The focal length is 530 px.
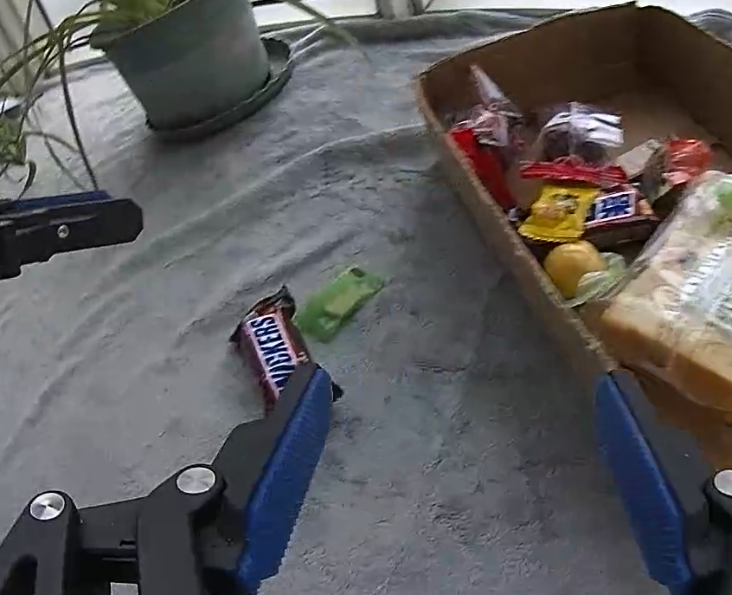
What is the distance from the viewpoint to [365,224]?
0.990 feet

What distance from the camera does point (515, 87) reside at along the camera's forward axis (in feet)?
0.951

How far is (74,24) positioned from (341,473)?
387 mm

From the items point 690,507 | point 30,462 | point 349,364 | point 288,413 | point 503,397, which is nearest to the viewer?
point 690,507

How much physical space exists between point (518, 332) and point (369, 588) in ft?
0.422

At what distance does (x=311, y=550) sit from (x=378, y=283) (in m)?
0.136

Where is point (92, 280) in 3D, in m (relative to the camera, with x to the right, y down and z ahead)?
(-0.201, -0.008, 0.354)

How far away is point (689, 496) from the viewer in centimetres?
6.6

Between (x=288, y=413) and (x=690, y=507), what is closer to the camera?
(x=690, y=507)

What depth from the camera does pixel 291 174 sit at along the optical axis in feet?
1.124

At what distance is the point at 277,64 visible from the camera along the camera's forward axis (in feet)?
1.502

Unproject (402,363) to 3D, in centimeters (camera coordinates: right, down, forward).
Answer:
(1.6, 3.0, 24.2)

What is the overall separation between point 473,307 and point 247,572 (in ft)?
0.638

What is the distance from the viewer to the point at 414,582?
182 millimetres

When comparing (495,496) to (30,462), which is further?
(30,462)

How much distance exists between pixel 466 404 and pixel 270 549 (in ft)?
0.502

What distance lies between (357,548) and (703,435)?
0.461 feet

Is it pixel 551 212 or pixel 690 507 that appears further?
pixel 551 212

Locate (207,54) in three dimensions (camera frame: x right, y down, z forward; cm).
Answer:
(-13.0, -18.3, 37.3)

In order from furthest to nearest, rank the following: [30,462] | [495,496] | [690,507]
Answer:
[30,462], [495,496], [690,507]

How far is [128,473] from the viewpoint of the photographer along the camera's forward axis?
0.818ft

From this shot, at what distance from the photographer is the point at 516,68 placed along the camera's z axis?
0.282 m

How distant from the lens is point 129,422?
0.882ft
